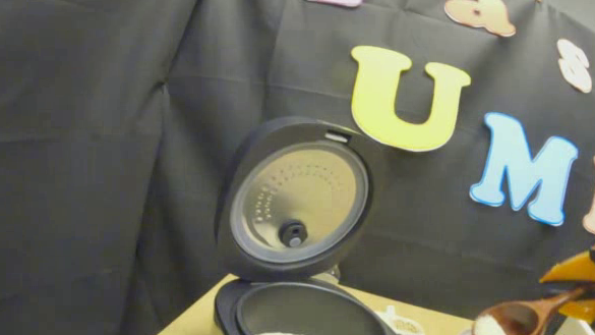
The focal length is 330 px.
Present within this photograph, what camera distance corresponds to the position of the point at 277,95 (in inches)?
35.60

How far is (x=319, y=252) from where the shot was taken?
19.07 inches

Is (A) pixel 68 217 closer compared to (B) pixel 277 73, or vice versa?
(A) pixel 68 217

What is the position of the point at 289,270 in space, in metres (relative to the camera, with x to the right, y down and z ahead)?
(-0.011, 0.171, 0.456)

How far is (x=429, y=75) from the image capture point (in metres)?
0.86

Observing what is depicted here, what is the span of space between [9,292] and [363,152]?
0.76 meters

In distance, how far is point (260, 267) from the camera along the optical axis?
43.6 centimetres

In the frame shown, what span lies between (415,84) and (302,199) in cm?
62.7

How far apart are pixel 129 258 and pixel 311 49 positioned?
0.85 metres

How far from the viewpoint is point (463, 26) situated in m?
0.86

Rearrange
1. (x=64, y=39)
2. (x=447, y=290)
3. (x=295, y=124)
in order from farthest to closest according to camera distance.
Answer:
(x=447, y=290)
(x=64, y=39)
(x=295, y=124)

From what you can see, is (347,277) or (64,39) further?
(347,277)

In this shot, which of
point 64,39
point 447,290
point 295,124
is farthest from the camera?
point 447,290

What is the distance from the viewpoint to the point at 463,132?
86.3 centimetres

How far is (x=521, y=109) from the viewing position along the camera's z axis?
841 mm

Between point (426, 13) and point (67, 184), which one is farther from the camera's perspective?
point (426, 13)

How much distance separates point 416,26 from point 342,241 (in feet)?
2.63

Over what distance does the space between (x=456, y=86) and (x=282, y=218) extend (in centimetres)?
73.1

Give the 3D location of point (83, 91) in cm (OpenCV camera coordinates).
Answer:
(-48.5, -23.8, 63.4)

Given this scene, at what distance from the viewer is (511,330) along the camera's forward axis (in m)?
0.23

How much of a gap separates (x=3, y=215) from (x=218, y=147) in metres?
0.59

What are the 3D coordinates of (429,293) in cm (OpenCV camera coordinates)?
(41.5, 41.0, 86.3)

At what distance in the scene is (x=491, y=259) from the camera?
2.767 feet
